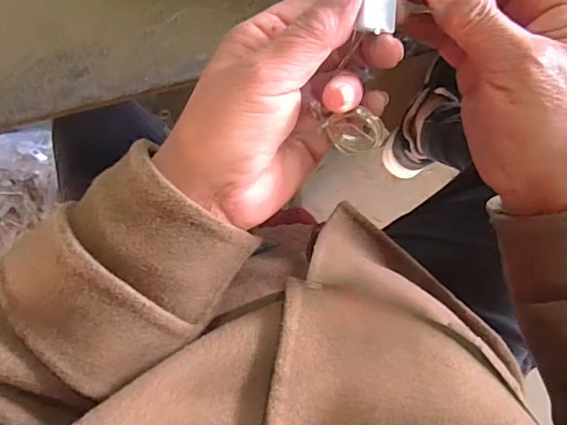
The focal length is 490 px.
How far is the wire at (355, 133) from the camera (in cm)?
23.7
